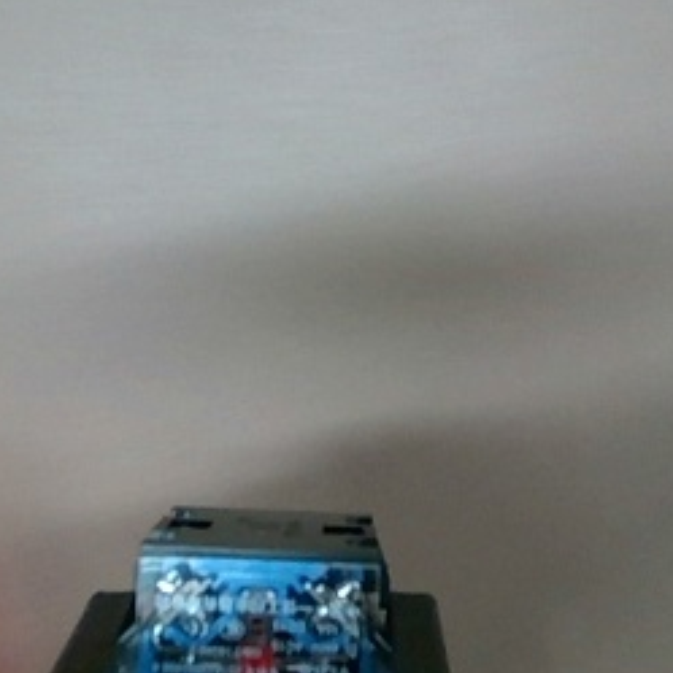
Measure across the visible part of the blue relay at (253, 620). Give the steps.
Actual size ≈ 3.3 cm
Opposite edges: (137, 616), (385, 625)
Size in the image = sqrt((385 - 137)^2 + (625 - 616)^2) = 248 px
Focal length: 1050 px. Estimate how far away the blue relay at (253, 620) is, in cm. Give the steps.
Distance from the camera = focal length * actual size / size in the image = 1050 * 3.3 / 248 = 14.0 cm
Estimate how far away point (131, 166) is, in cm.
24.3
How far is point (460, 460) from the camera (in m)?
0.245
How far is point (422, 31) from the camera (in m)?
0.237
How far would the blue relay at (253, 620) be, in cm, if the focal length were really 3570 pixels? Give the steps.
Distance from the camera = focal length * actual size / size in the image = 3570 * 3.3 / 248 = 47.5 cm
